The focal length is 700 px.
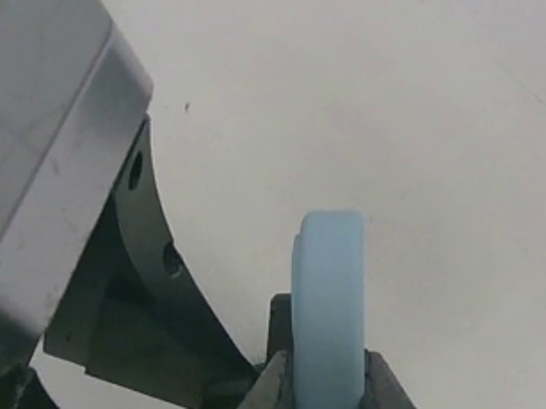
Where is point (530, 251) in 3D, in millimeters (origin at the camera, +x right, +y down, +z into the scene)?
(155, 28, 404)

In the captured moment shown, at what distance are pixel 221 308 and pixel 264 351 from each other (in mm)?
35

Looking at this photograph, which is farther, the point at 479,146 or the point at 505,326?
the point at 479,146

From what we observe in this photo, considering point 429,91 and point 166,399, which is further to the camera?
point 429,91

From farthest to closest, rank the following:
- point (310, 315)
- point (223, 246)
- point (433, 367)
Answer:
point (223, 246) → point (433, 367) → point (310, 315)

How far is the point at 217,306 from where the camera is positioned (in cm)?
39.4

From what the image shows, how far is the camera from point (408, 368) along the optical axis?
0.377 meters

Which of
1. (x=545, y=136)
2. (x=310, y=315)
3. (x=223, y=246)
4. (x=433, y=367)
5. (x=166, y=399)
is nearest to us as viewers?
(x=310, y=315)

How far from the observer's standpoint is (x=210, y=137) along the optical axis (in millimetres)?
439

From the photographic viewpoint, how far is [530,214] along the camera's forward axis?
0.414 meters

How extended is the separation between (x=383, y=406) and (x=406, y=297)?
0.295m

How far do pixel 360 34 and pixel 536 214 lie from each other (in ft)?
0.540

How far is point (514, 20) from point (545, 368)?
23.8cm

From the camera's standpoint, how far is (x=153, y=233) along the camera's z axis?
156 millimetres

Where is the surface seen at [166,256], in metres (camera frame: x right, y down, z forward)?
(-0.024, 0.012, 0.163)

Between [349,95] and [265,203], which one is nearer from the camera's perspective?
[265,203]

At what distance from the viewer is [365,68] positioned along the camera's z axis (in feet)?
1.503

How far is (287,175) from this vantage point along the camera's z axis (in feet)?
1.403

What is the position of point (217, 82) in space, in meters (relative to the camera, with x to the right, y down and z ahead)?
(-0.034, -0.076, 0.455)

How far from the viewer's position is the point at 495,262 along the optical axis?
40.2 centimetres

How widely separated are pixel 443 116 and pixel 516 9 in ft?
0.333

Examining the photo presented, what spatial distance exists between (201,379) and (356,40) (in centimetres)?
33.5

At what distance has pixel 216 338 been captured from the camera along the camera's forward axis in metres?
0.180
